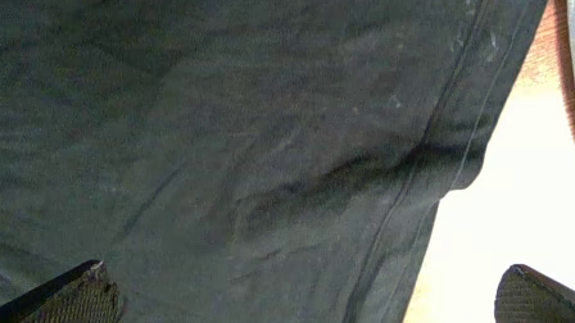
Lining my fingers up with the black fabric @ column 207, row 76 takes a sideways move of 5.5 cm left.
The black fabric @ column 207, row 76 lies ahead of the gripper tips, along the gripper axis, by 15.0 cm.
